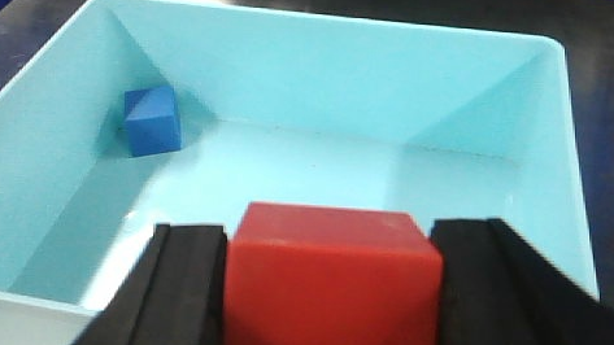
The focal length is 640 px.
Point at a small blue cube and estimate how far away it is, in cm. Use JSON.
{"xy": [153, 121], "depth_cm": 44.6}
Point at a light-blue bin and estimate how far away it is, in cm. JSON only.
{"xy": [29, 126], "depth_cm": 38.4}
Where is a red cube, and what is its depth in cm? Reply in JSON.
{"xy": [332, 308], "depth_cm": 9.8}
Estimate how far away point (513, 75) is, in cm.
41.9
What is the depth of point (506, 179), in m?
0.443
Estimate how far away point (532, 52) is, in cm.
40.8
